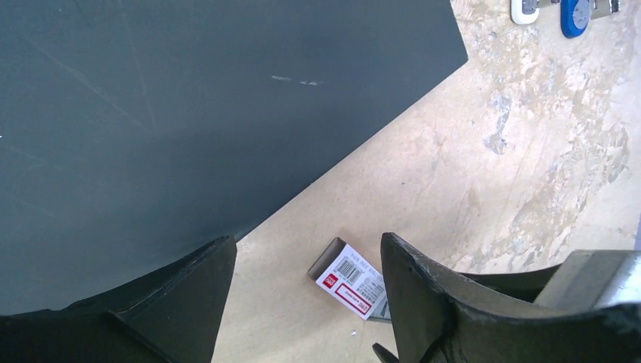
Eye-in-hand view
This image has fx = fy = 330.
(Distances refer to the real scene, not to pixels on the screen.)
Q: How far is point <537, 27> located from point <442, 123>? No need to be exact.
A: 15 cm
Q: Compute the depth of point <382, 36> in camera coordinates. No need to be exact.
A: 19 cm
Q: Is it point <574, 218> or point <227, 213> that's closer to the camera?
A: point <227, 213>
